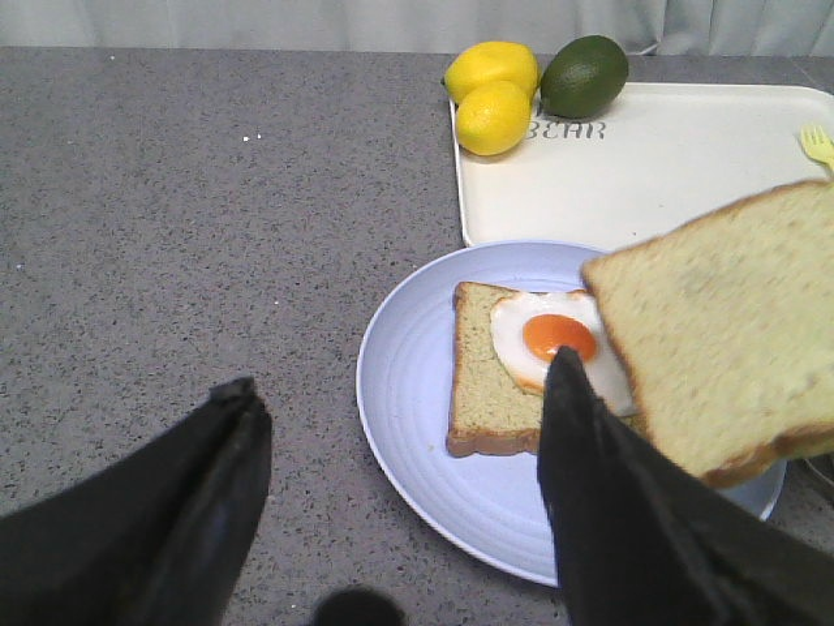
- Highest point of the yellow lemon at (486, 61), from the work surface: 6.2 cm
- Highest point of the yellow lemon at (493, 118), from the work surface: 5.5 cm
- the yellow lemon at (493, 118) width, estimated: 6.9 cm
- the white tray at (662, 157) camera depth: 55.7 cm
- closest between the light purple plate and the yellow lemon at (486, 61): The light purple plate
